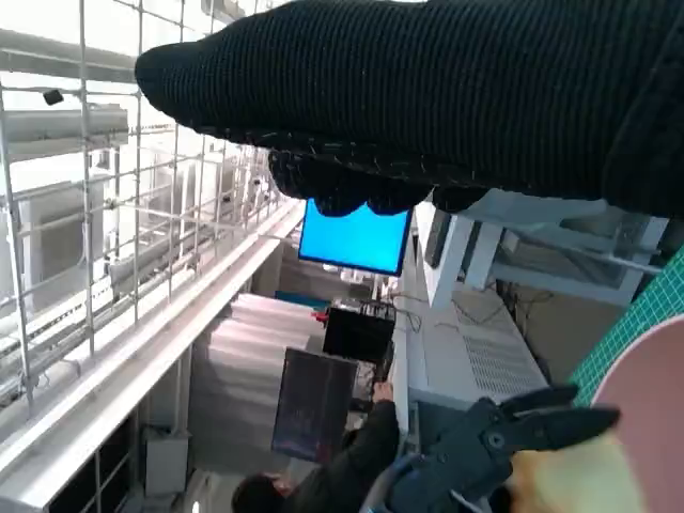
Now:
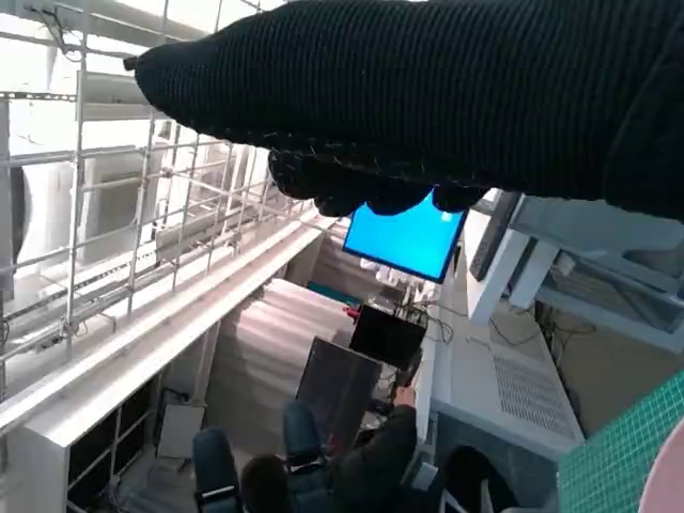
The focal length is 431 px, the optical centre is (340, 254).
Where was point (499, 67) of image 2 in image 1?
on the gripper
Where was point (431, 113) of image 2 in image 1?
on the gripper
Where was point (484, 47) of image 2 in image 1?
on the gripper
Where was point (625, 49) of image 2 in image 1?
on the gripper
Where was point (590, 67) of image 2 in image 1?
on the gripper
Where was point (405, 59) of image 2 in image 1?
on the gripper
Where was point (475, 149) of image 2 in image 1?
on the gripper
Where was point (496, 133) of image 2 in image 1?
on the gripper
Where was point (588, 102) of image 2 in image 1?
on the gripper
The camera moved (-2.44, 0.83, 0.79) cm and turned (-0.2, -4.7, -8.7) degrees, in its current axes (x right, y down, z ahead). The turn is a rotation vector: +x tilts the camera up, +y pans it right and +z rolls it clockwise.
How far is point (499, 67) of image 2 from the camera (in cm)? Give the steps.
Match in image 1: it moves with the camera, so can't triangulate
Depth by eye ~ 5.3 cm
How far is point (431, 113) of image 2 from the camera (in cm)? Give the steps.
Match in image 1: it moves with the camera, so can't triangulate
Depth by eye ~ 5.7 cm
